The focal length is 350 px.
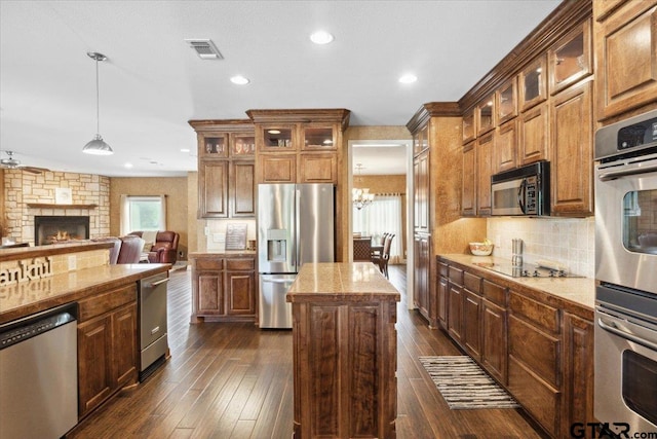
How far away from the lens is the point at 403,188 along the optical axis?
1019 cm

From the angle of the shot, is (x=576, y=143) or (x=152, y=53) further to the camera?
(x=152, y=53)

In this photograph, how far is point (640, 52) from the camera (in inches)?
53.4

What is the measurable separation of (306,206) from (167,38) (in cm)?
221

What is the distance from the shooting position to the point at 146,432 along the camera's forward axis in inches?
87.0

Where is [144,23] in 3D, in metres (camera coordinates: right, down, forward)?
(-1.24, -1.32, 2.38)

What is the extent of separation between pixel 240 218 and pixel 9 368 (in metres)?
3.24

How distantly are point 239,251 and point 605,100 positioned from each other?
4.17 meters

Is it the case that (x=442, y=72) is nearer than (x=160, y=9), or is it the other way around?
(x=160, y=9)

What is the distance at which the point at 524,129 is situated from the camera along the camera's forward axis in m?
2.79

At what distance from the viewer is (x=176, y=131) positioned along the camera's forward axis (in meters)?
5.39

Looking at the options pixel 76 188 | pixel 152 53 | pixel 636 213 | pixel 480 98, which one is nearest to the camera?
pixel 636 213

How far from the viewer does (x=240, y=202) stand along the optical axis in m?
4.77

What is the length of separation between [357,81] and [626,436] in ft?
10.1

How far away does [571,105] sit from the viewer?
225cm

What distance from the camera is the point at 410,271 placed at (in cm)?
504

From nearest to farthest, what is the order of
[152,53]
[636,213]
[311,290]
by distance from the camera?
[636,213], [311,290], [152,53]

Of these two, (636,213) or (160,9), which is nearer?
(636,213)

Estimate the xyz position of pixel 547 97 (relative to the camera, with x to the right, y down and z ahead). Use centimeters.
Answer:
(155, -86, 249)

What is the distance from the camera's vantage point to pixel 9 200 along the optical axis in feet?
28.9

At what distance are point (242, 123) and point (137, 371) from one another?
316 centimetres

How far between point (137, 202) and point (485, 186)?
1026 cm

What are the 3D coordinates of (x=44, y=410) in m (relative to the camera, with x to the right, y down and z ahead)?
(-1.53, 1.03, 1.90)
